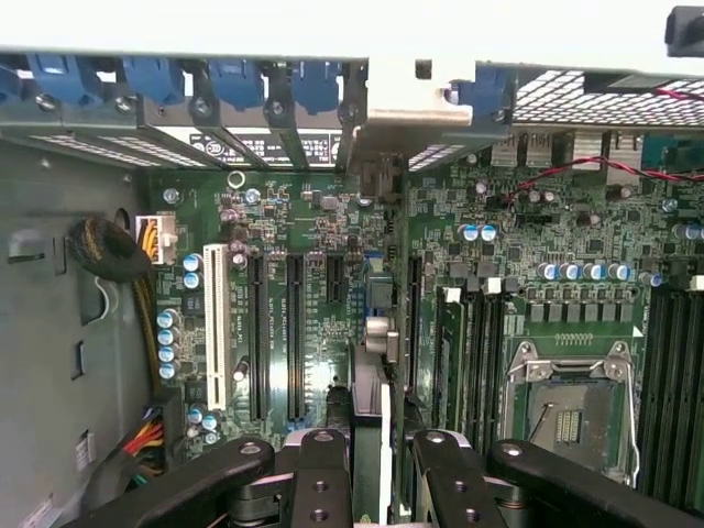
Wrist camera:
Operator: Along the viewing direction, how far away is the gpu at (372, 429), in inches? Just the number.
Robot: 4.9
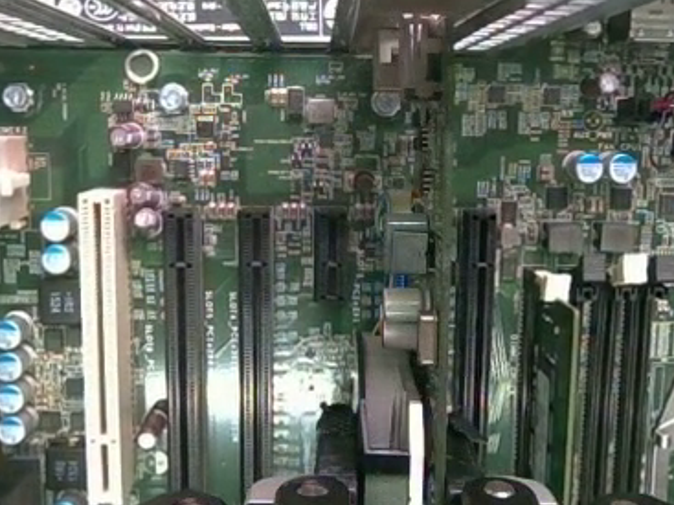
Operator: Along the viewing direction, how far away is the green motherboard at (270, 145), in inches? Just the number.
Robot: 7.9
